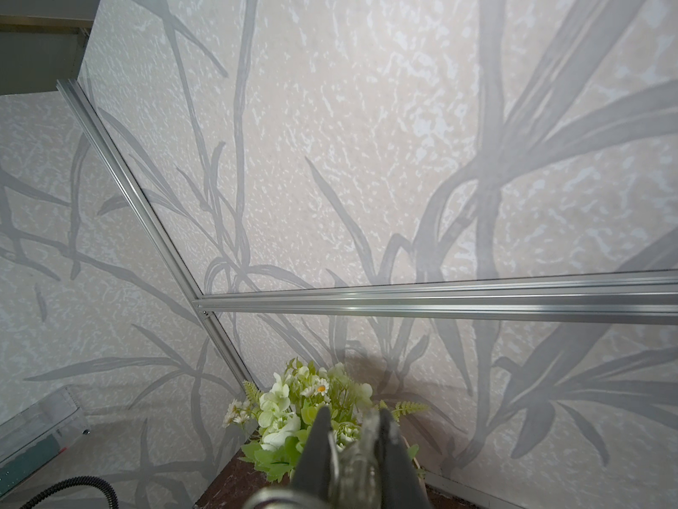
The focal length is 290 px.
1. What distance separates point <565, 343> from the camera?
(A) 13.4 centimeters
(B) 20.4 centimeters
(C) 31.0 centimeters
(C) 31.0 centimeters
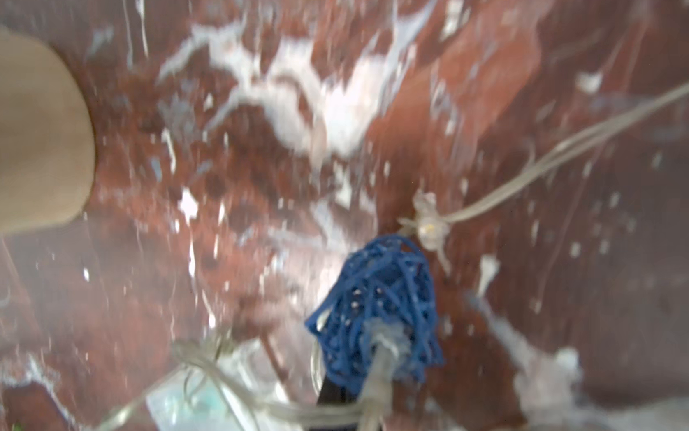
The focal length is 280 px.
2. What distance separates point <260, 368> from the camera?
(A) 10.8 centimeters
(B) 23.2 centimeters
(A) 10.8 centimeters
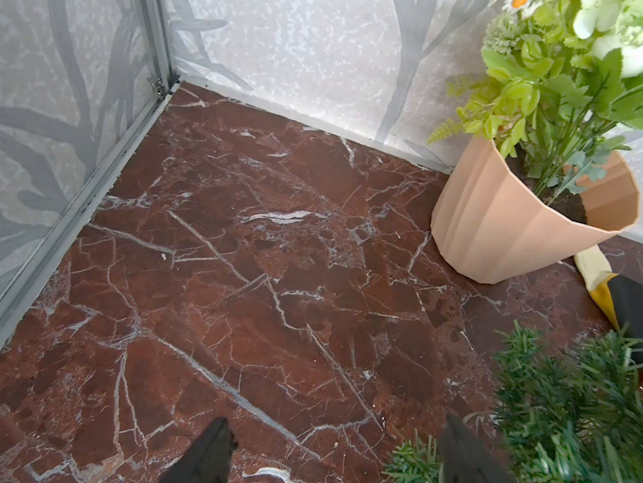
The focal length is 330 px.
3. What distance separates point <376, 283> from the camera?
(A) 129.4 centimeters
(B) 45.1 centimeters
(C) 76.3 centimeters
(B) 45.1 centimeters
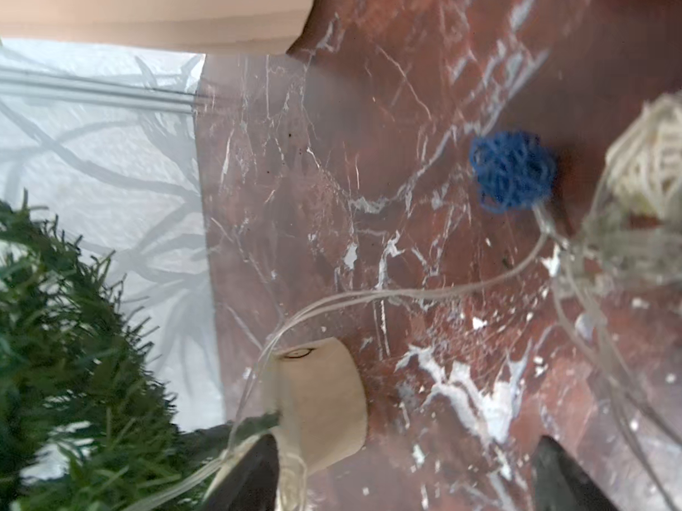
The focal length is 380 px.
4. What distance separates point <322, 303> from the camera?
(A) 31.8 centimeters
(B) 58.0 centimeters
(A) 31.8 centimeters
